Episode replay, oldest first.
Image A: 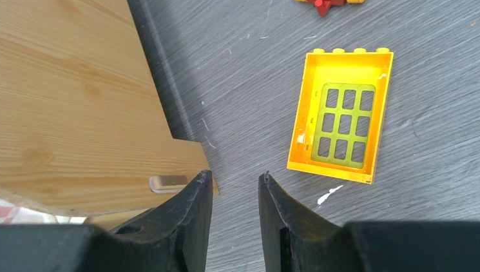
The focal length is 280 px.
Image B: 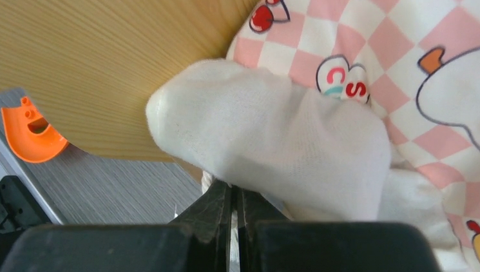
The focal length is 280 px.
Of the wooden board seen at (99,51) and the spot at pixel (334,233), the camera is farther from the wooden board seen at (99,51).
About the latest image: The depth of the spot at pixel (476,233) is 0.119 m.
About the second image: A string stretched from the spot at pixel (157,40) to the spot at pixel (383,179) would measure 0.109 m.
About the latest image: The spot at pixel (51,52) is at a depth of 0.086 m.
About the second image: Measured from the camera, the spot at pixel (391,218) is 0.141 m away.
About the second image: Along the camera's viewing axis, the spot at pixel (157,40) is 0.115 m out.
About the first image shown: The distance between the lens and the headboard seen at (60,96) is 0.187 m.
